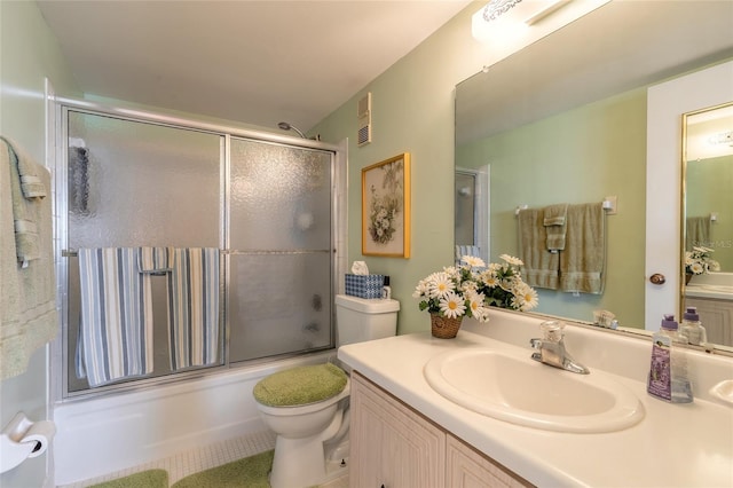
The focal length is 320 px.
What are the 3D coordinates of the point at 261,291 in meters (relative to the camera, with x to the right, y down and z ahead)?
(-0.67, 0.30, 2.01)

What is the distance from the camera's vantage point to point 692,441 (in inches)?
22.8

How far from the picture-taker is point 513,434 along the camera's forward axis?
1.96 ft

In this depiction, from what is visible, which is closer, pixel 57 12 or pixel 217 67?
pixel 57 12

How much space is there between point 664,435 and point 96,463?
224 centimetres

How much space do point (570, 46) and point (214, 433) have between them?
246cm

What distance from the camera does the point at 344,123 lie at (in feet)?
7.39

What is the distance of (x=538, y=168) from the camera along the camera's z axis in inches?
44.8

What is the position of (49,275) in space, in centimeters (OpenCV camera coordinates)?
(-114, 11, 113)

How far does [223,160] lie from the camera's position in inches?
74.7

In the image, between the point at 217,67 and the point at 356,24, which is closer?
the point at 356,24

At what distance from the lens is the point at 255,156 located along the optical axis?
200cm

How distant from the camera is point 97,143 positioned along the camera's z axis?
161cm

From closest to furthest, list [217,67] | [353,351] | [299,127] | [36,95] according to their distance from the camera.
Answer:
1. [353,351]
2. [36,95]
3. [217,67]
4. [299,127]

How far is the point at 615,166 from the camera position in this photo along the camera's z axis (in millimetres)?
932

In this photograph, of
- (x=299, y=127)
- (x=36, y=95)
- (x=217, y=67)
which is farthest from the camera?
(x=299, y=127)

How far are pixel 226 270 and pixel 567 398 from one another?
1.75 meters

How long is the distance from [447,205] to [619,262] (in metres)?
0.68

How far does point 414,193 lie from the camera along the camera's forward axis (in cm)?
163

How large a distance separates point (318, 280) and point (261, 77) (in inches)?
52.6

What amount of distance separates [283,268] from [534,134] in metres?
1.60

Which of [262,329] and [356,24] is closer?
[356,24]

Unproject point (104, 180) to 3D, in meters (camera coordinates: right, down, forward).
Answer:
(-1.35, -0.33, 1.62)
